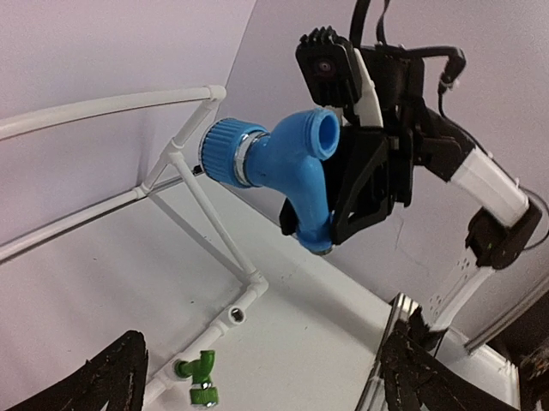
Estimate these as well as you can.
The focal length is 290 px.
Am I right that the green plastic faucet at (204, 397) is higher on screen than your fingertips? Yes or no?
no
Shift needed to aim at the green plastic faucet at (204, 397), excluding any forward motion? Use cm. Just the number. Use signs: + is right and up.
-8.1, -27.5
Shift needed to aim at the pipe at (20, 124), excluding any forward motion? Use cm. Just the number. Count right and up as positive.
-27.3, 6.2
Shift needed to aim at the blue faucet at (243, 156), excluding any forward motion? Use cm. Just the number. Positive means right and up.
-1.3, 4.3
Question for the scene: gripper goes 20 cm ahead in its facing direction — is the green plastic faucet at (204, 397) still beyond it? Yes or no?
no
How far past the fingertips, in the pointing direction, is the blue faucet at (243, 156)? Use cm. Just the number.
8.3
